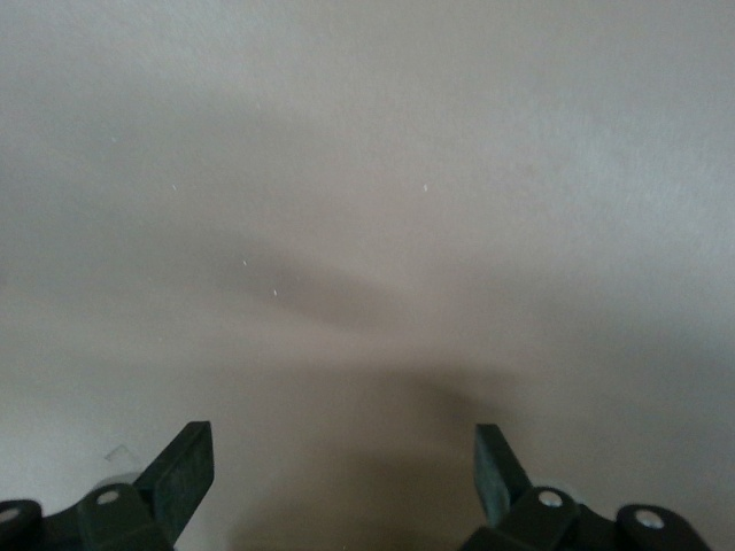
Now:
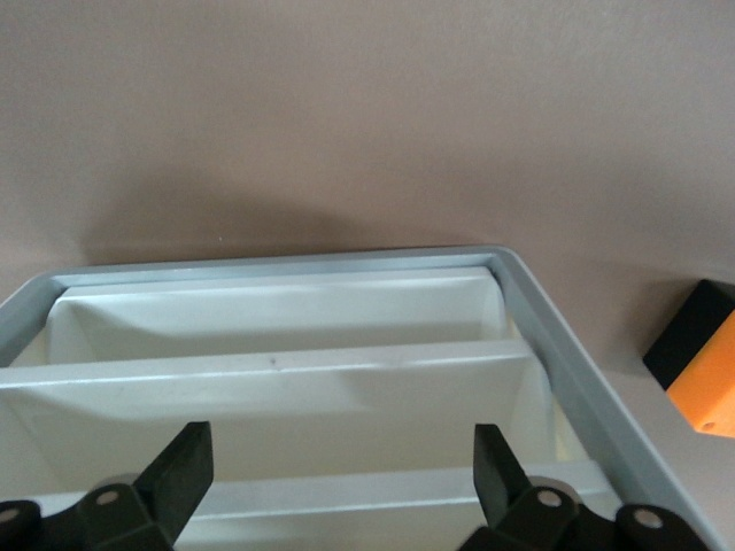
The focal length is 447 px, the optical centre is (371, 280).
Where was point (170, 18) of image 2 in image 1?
[342, 413]
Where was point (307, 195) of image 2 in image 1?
[420, 524]
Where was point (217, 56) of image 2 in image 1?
[369, 435]
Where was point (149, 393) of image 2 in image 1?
out of view
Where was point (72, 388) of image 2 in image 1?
out of view
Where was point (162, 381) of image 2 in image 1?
out of view
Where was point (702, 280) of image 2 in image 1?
out of view
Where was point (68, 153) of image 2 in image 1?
[245, 483]
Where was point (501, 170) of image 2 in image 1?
hidden
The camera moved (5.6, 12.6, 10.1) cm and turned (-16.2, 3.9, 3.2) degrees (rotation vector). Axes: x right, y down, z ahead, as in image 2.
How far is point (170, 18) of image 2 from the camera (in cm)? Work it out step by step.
Same point in image 1: (342, 413)
Lens distortion: small
Corrected for the turn = (342, 413) rotated by (16.2, -3.9, -3.2) degrees = (317, 285)
Disparity in y = 285 - 18 = 267 px
Pixels from centre = 285 - 280 = 5 px
Depth = (focal length × move down - pixels from centre × move ahead) / disparity = (447 × 12.6 - 5 × 10.1) / 267 = (5632.2 - 50.5) / 267 = 5581.7 / 267 = 20.9 cm
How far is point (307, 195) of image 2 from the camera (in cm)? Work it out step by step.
Same point in image 1: (420, 524)
Lens distortion: small
Corrected for the turn = (420, 524) rotated by (16.2, -3.9, -3.2) degrees = (395, 376)
Disparity in y = 376 - 195 = 181 px
Pixels from centre = 376 - 280 = 96 px
Depth = (focal length × move down - pixels from centre × move ahead) / disparity = (447 × 12.6 - 96 × 10.1) / 181 = (5632.2 - 969.6) / 181 = 4662.6 / 181 = 25.8 cm
